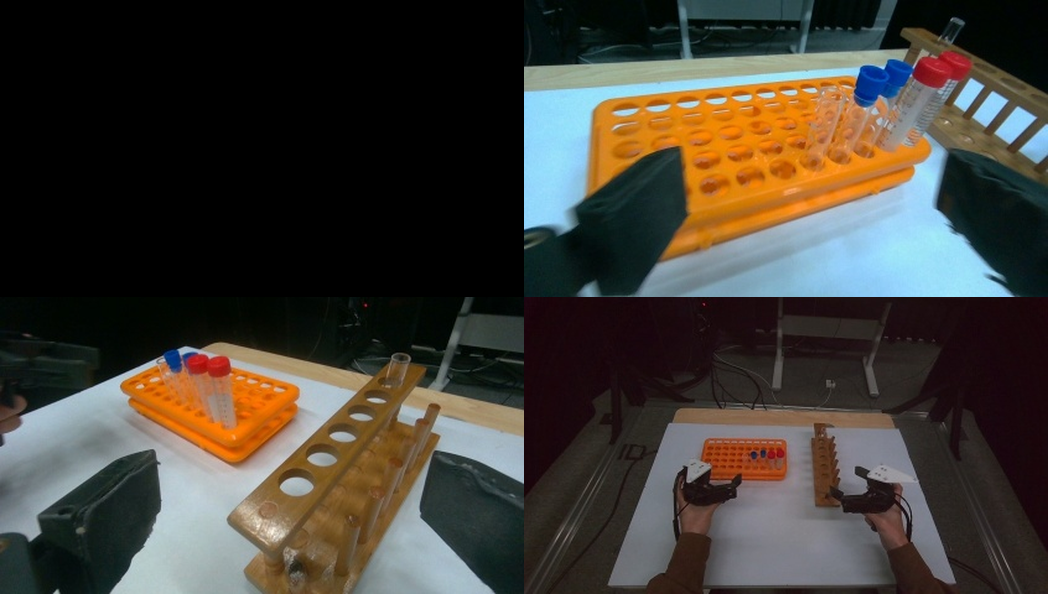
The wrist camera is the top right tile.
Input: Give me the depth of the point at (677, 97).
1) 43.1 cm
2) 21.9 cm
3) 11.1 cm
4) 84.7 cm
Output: 2) 21.9 cm
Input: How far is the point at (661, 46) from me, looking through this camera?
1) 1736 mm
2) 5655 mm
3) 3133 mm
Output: 1) 1736 mm
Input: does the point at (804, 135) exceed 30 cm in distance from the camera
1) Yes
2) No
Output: 2) No
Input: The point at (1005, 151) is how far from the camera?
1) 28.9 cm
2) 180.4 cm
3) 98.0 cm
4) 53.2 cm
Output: 1) 28.9 cm
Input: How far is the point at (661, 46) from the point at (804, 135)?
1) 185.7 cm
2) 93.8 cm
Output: 1) 185.7 cm
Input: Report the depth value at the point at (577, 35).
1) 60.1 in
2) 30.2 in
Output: 1) 60.1 in
